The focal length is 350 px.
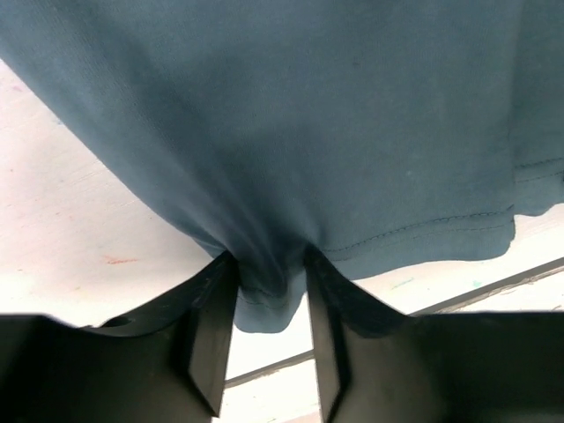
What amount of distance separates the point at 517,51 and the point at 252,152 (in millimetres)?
84

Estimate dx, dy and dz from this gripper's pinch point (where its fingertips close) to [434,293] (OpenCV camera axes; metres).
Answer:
(0.091, 0.027, 0.045)

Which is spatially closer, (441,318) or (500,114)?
(441,318)

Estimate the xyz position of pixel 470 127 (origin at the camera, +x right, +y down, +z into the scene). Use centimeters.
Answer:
(6.2, -3.0, 11.3)

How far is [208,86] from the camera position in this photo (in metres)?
0.095

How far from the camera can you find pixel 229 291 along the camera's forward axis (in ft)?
0.412

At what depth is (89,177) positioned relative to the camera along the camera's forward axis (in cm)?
11.3

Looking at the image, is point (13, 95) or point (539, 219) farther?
point (539, 219)

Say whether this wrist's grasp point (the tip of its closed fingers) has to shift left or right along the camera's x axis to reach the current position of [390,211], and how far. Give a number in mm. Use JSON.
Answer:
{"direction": "right", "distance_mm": 47}

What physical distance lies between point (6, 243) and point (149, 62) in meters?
0.091

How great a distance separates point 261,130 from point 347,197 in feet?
0.135

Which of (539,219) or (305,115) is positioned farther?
(539,219)

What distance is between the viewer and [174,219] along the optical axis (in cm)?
12.3

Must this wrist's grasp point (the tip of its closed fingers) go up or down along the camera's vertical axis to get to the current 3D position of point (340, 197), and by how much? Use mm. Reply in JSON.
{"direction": "up", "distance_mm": 23}

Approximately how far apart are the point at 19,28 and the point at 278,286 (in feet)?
0.375

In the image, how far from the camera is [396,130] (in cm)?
11.1

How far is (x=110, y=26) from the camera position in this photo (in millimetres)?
80

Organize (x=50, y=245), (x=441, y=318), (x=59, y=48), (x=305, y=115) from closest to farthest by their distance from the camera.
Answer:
(x=441, y=318)
(x=59, y=48)
(x=305, y=115)
(x=50, y=245)

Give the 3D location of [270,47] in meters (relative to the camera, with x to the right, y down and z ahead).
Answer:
(-0.004, -0.044, 0.089)

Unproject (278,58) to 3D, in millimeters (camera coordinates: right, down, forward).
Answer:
(-1, -42, 91)

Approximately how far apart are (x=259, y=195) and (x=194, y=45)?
51mm

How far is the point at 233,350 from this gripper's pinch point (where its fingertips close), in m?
0.082

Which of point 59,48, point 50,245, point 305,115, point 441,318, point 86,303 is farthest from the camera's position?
point 86,303

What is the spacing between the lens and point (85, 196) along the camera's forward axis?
0.118 metres

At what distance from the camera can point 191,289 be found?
95 millimetres

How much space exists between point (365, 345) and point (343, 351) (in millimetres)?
14

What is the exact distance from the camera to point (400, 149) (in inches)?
4.55
